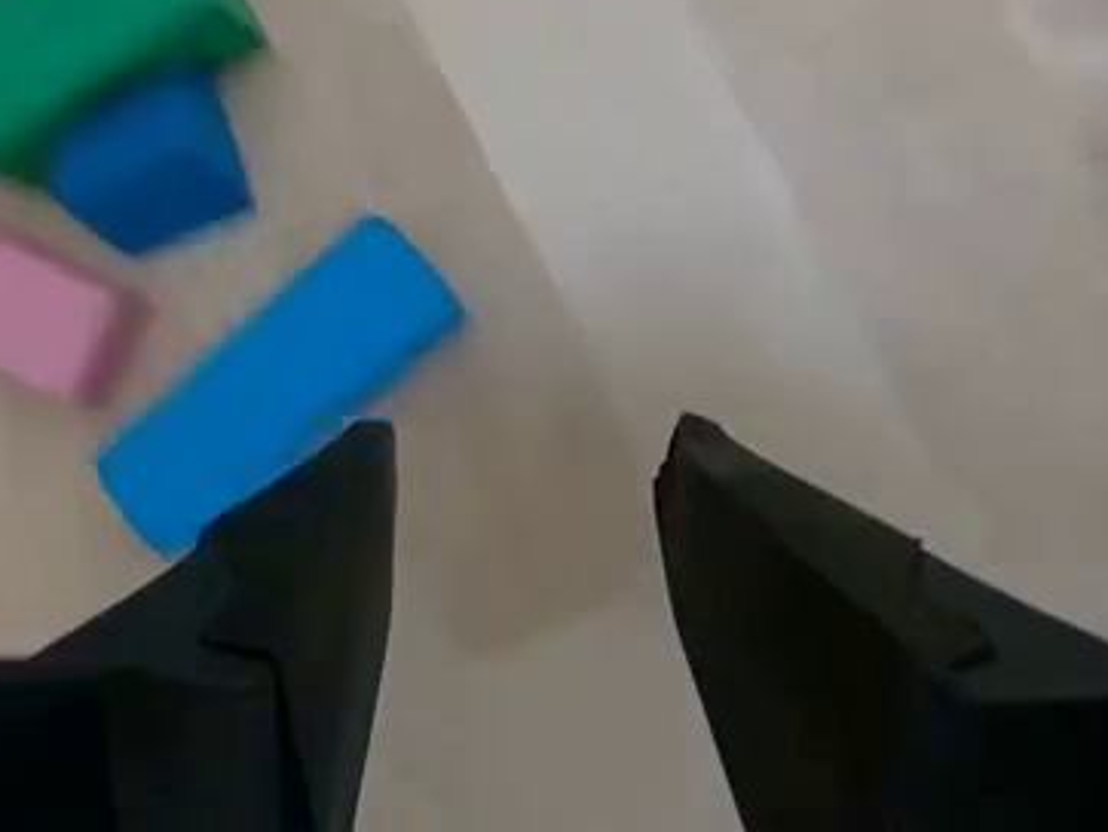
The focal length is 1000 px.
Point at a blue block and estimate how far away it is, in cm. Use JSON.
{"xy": [280, 380], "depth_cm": 18.3}
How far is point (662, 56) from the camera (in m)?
0.187
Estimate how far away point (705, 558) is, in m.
0.092
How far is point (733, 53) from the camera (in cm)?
18.5
